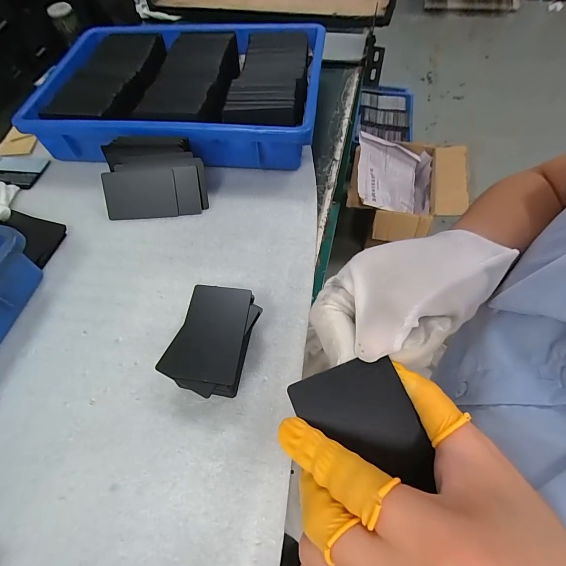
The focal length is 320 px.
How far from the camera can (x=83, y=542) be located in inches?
8.89

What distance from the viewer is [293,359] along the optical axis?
0.960 ft

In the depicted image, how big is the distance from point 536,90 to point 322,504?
2.171m

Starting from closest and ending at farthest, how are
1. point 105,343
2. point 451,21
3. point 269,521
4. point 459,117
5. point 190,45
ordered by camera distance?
point 269,521
point 105,343
point 190,45
point 459,117
point 451,21

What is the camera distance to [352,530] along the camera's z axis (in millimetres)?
114

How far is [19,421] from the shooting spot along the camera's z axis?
0.882 ft

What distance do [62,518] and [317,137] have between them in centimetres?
48.7

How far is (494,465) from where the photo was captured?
0.415ft

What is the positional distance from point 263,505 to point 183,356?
0.131m

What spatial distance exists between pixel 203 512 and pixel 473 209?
1.084 ft

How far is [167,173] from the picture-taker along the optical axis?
1.226 feet

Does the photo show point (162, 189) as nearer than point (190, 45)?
Yes

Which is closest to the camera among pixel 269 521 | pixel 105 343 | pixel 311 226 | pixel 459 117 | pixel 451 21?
pixel 269 521

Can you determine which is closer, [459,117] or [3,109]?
[3,109]

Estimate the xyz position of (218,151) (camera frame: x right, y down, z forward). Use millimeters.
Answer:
(-78, -158, 393)

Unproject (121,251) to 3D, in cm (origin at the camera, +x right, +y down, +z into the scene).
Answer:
(-18.5, -3.6, 36.1)

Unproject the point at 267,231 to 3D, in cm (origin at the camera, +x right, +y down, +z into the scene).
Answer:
(-1.9, -5.8, 36.8)

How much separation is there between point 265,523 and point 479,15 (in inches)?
103.70

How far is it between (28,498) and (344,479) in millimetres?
276

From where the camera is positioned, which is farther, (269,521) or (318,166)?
(318,166)

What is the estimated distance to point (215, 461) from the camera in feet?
0.819

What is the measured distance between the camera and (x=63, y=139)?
39.2cm

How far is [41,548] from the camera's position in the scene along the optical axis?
0.736ft
